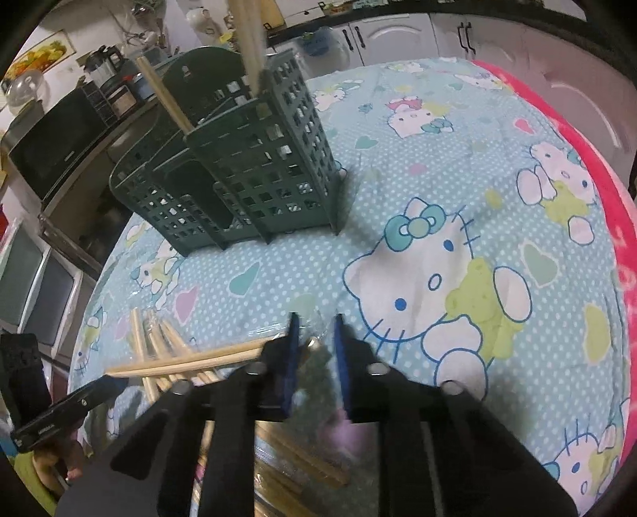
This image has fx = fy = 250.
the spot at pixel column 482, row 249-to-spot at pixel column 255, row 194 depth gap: 0.035 meters
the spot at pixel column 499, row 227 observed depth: 0.126 meters
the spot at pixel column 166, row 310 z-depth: 0.197 meters
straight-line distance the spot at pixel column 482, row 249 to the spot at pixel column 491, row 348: 0.060 meters
